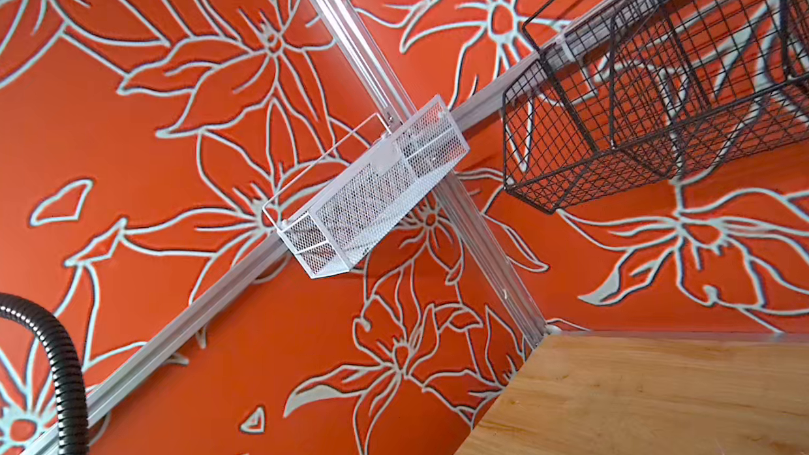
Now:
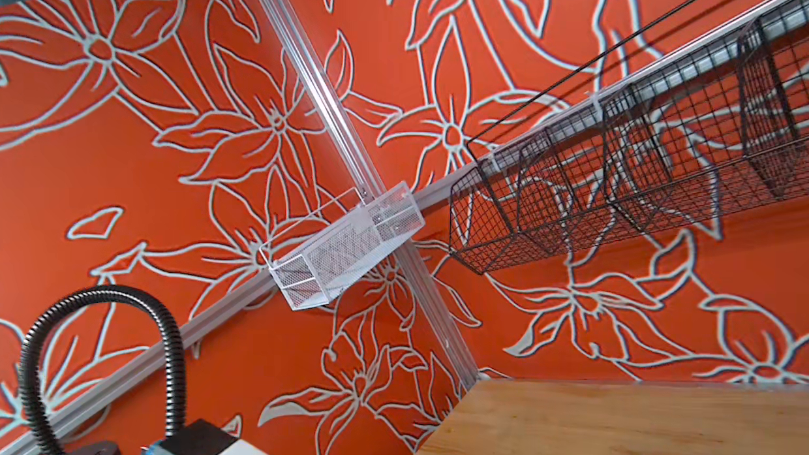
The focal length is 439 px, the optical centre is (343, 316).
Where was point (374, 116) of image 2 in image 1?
[394, 12]
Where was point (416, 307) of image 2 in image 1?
[464, 253]
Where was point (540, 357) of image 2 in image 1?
[630, 305]
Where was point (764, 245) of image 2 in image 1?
out of view
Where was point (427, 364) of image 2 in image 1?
[481, 321]
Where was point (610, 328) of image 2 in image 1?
[739, 265]
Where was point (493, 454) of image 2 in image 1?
[572, 437]
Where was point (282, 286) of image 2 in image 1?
[296, 251]
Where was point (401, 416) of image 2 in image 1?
[454, 385]
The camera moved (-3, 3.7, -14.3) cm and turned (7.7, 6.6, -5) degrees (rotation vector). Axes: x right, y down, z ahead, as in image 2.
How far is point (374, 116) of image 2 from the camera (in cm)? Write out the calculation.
Match in image 1: (394, 12)
Lens distortion: small, but non-square pixels can throw off triangulation
Depth by eye: about 82.6 cm
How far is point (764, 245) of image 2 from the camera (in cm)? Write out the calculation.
Match in image 1: out of view, so can't triangulate
Depth by eye: about 50.9 cm
